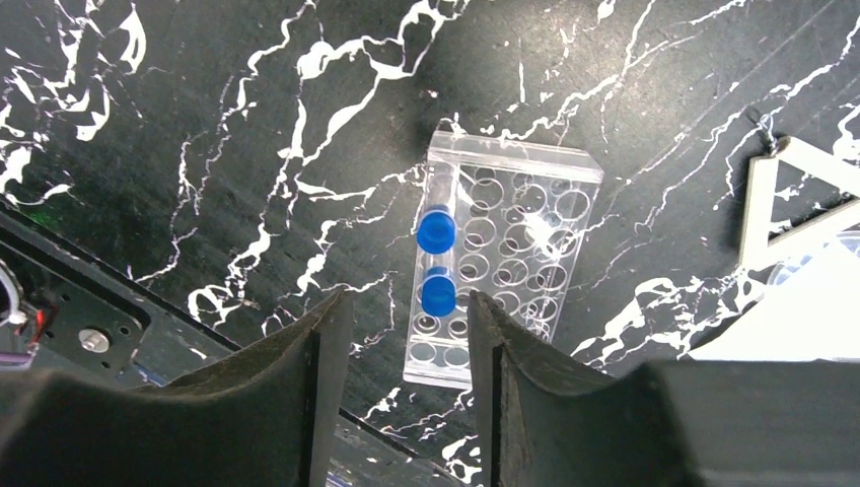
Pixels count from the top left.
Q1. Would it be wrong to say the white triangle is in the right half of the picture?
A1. No

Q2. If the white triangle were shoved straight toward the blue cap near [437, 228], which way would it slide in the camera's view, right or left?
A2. Left

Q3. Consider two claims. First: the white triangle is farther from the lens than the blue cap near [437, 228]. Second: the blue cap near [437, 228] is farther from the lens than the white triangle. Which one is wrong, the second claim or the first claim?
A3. The second claim

